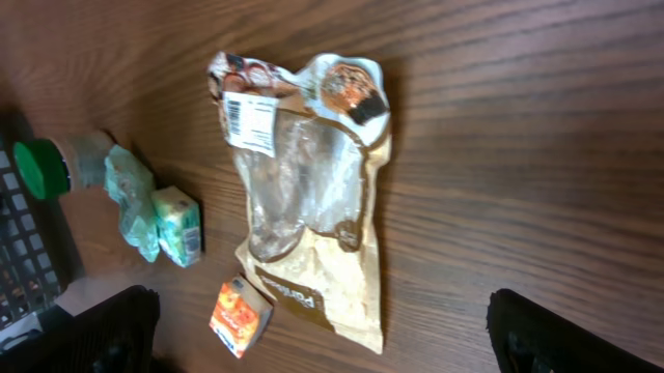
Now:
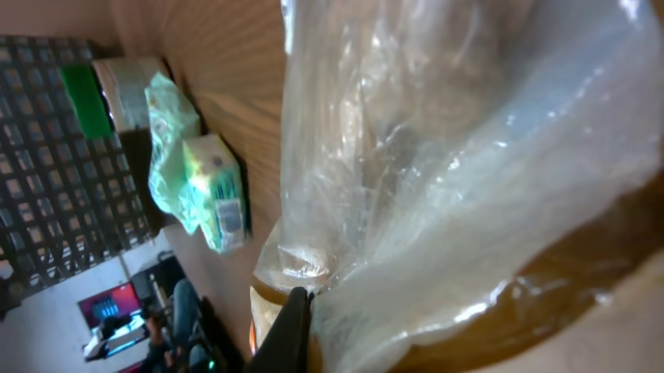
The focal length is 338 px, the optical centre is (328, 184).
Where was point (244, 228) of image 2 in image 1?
[200, 248]
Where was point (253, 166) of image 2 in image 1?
[209, 203]
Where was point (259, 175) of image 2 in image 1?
[215, 208]
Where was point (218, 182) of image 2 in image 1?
[186, 216]
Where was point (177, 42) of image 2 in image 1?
[130, 123]
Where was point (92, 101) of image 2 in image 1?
[54, 168]
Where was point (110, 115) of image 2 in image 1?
[69, 178]
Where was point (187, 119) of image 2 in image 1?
[145, 177]
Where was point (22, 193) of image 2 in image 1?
out of view
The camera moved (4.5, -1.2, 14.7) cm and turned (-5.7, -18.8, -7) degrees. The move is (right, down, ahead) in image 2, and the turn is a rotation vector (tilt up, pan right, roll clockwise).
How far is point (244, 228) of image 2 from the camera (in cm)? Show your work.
In image 1: (200, 248)
Lens distortion: small
Corrected for the turn = (200, 248) rotated by (5.7, 18.8, 7) degrees = (313, 202)
Disparity in x = 313 − 244 = 69 px
Pixels from centre = 313 − 328 = -15 px
Depth = (focal length × move right − pixels from centre × move ahead) / disparity = (338 × 4.5 − (-15) × 14.7) / 69 = (1521 − (-220.5)) / 69 = 1741.5 / 69 = 25.2 cm
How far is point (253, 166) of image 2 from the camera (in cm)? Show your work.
In image 1: (209, 203)
Lens distortion: small
Corrected for the turn = (209, 203) rotated by (5.7, 18.8, 7) degrees = (325, 162)
Disparity in x = 325 − 253 = 72 px
Pixels from centre = 325 − 328 = -3 px
Depth = (focal length × move right − pixels from centre × move ahead) / disparity = (338 × 4.5 − (-3) × 14.7) / 72 = (1521 − (-44.1)) / 72 = 1565.1 / 72 = 21.7 cm
